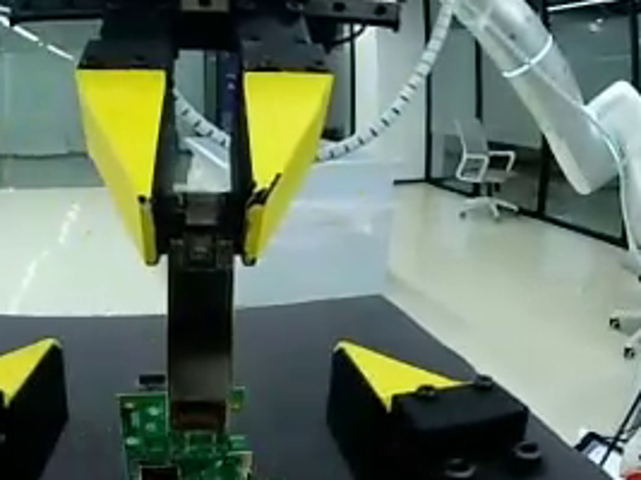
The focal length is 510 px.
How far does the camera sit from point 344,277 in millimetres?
2645

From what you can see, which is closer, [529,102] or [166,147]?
[166,147]

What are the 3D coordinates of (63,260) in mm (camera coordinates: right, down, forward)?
(-1643, 171, 2978)

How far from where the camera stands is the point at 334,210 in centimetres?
253.8

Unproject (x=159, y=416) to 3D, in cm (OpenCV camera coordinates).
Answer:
(-7.7, 9.2, 23.7)

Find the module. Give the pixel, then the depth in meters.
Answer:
(198, 334), 0.103 meters

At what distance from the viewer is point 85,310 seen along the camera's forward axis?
7.673 ft

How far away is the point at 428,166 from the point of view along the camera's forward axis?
19.860ft

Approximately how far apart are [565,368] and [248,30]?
2.32 meters

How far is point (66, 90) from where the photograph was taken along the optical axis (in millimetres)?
4855

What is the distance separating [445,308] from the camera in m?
2.71

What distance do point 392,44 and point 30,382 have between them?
590.9 cm

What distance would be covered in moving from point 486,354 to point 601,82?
2.91 m

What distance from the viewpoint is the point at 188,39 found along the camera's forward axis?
0.15 m

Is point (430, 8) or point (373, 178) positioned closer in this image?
point (373, 178)

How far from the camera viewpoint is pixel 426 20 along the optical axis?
18.313 ft

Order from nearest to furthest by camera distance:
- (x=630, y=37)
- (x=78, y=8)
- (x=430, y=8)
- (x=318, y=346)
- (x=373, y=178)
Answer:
(x=78, y=8) → (x=318, y=346) → (x=373, y=178) → (x=630, y=37) → (x=430, y=8)

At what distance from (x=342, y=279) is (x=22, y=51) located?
448.6cm
